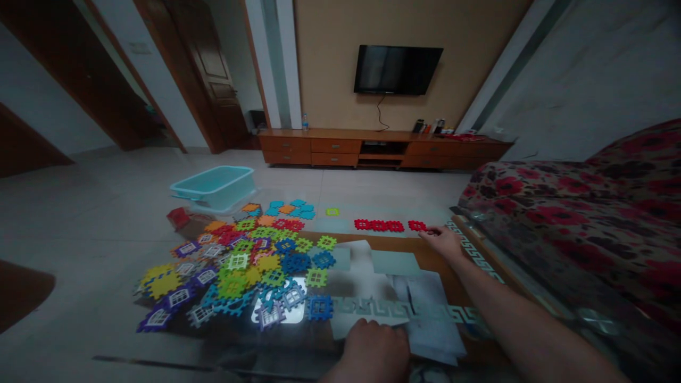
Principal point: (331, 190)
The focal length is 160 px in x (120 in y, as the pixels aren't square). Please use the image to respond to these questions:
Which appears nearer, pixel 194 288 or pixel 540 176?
pixel 194 288

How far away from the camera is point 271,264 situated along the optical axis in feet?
1.35

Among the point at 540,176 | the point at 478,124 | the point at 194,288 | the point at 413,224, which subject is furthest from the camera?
the point at 478,124

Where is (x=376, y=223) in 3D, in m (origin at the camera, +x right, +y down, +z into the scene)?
(0.157, 0.152, 0.576)

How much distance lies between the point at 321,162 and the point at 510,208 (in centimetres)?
153.2

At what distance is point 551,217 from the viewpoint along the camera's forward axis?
2.298 ft

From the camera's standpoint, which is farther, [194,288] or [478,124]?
[478,124]

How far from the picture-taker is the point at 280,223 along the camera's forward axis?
0.56m

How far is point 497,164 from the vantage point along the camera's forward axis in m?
0.94

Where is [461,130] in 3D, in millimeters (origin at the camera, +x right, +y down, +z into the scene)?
(1474, -906, 1871)

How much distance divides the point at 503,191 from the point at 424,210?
70.6 centimetres

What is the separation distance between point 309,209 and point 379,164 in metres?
1.53

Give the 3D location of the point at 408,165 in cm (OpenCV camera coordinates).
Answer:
(88.0, -38.2, 188.9)

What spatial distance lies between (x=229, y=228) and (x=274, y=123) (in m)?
1.82

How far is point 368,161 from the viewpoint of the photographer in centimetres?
189.3

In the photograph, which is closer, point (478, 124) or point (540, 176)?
point (540, 176)

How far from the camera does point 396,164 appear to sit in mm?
1956

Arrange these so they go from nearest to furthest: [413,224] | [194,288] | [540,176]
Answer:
[194,288], [413,224], [540,176]

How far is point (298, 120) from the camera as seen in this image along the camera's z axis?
72.51 inches

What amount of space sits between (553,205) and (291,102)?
2117 mm

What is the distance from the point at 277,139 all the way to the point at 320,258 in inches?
62.25

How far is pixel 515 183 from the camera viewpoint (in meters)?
0.84

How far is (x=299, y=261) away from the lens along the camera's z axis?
430mm
